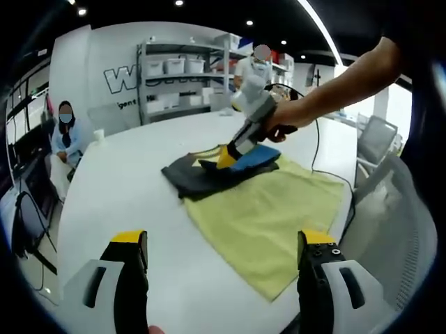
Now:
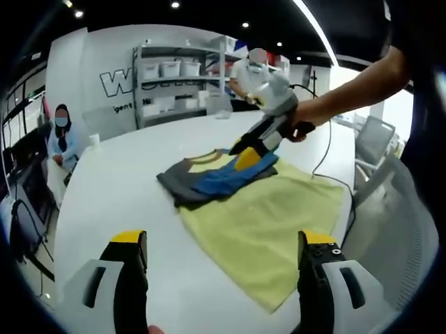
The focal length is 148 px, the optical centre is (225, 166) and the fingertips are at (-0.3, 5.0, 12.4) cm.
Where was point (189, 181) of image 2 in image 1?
[193, 175]
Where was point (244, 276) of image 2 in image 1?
[246, 265]
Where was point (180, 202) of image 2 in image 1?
[184, 193]
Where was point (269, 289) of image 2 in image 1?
[269, 278]
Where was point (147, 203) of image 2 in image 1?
[151, 196]
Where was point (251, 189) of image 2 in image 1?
[253, 183]
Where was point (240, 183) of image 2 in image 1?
[242, 176]
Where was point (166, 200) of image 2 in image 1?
[171, 193]
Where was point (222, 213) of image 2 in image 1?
[225, 205]
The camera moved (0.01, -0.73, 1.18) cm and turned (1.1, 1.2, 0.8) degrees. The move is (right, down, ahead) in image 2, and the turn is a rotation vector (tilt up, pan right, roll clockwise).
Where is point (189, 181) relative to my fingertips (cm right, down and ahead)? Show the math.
In image 1: (193, 175)
Lens distortion: small
Without the rotation = (193, 175) rotated by (-1.1, -1.2, -0.8) degrees = (190, 178)
Shift in y = 178 - 181 = -3 px, too small to triangulate
Depth ≈ 35.3 cm
Right of the camera ≈ -8.8 cm
Down from the camera ≈ 3.7 cm
Offset = (right, down, depth) - fingertips = (-8.8, 3.7, 35.3) - (-0.3, 5.0, 12.4) = (-8.5, -1.3, 22.9) cm
Between the fingers? no
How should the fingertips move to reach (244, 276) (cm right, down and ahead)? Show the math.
In image 1: (246, 265)
Lens distortion: too large to triangulate
Depth ≈ 15.9 cm
Right of the camera ≈ 2.6 cm
Down from the camera ≈ 14.9 cm
Offset = (right, down, depth) - fingertips = (2.6, 14.9, 15.9) - (-0.3, 5.0, 12.4) = (2.9, 9.9, 3.5) cm
Between the fingers? no
